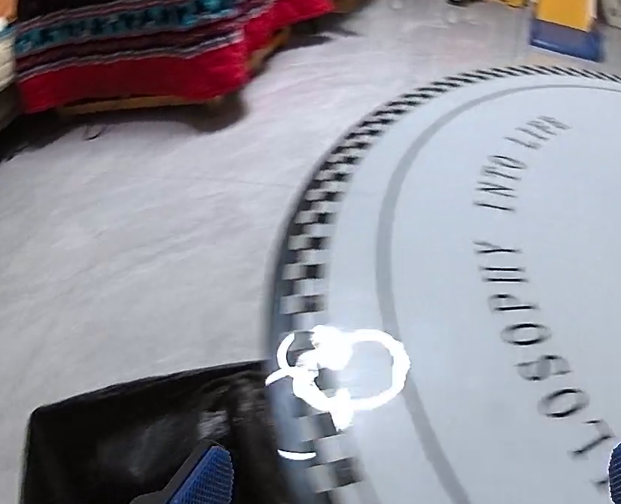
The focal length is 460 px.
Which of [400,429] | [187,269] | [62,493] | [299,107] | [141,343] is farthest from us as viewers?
[299,107]

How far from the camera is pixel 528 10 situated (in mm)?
2496

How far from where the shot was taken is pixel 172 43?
1204 millimetres

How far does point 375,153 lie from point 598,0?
10.490 ft

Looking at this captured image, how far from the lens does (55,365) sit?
0.77m

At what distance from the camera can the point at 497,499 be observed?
16.3cm

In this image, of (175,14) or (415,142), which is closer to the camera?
(415,142)

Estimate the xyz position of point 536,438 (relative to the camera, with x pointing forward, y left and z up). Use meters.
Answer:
(0.180, -0.100, -0.084)

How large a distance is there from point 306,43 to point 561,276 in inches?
73.93

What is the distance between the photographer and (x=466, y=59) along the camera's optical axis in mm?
1687

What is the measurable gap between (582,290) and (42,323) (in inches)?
37.72

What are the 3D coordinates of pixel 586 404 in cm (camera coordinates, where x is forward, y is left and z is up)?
(18.9, -13.3, -7.3)

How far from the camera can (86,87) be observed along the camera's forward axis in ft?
4.51

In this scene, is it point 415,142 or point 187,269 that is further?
point 187,269

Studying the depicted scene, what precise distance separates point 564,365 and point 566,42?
228.0cm

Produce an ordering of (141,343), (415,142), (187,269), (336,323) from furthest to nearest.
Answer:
(187,269)
(141,343)
(415,142)
(336,323)

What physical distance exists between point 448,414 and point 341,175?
19.7cm

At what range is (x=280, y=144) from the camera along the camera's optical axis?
122.6 centimetres

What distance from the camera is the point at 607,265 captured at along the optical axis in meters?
0.26

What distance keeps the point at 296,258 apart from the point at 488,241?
12.0 cm

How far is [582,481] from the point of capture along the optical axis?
160mm

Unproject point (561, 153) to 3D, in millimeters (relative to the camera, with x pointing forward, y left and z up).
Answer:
(355, -210, 93)
